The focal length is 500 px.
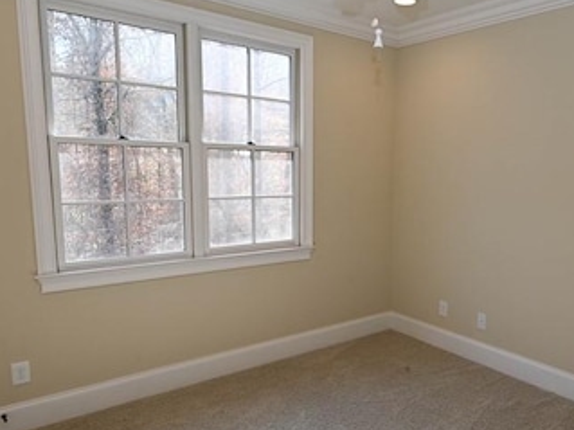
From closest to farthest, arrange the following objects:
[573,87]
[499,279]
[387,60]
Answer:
[573,87]
[499,279]
[387,60]

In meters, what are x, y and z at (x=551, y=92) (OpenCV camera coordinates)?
(1.62, -0.75, 2.84)

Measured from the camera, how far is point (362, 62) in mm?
3831

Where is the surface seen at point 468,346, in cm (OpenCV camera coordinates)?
(134, 97, 347)

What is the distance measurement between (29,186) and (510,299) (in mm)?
2871

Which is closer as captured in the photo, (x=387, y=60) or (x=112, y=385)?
(x=112, y=385)

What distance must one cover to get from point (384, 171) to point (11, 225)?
250 centimetres

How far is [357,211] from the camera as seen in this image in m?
3.95

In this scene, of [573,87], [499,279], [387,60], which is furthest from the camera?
[387,60]

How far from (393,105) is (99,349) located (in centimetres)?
269

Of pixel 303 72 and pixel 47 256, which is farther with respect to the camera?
pixel 303 72

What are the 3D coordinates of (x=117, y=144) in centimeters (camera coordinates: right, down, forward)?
(-89, -38, 304)

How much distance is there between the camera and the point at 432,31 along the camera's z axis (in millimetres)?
3592

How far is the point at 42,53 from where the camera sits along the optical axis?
2813mm

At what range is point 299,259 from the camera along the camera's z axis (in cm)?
370

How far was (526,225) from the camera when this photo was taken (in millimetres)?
3036

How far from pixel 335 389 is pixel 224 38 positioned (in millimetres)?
2330

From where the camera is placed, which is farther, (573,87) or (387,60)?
(387,60)

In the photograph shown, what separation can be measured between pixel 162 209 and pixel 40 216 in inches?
24.7

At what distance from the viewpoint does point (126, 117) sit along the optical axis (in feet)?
10.1

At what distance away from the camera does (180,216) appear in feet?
10.8

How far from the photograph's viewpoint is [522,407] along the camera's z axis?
2740 millimetres

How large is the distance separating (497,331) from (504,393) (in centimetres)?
47
